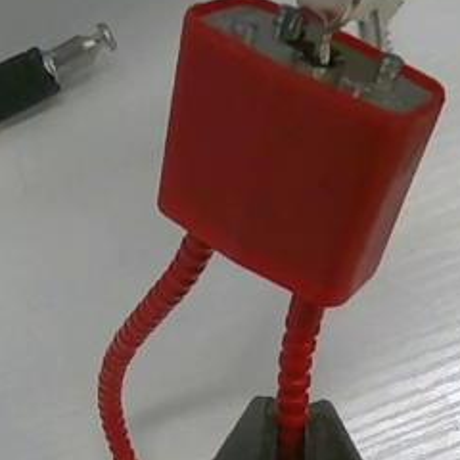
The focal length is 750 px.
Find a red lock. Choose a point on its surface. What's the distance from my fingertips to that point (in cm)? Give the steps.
Where the fingertips would meet: pixel (289, 413), depth ≈ 14.9 cm
Red lock: pixel (296, 146), depth ≈ 9.2 cm
Ahead = object depth − fingertip depth = 9.2 − 14.9 = -5.7 cm
Right of the fingertips ≈ 0.2 cm
Down from the fingertips ≈ -4.0 cm
Total distance = √(ahead² + right² + down²) = √((-5.7)² + 0.2² + (-4.0)²) = 7.0 cm
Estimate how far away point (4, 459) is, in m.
0.221
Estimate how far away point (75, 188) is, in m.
0.242
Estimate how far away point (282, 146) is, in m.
0.093
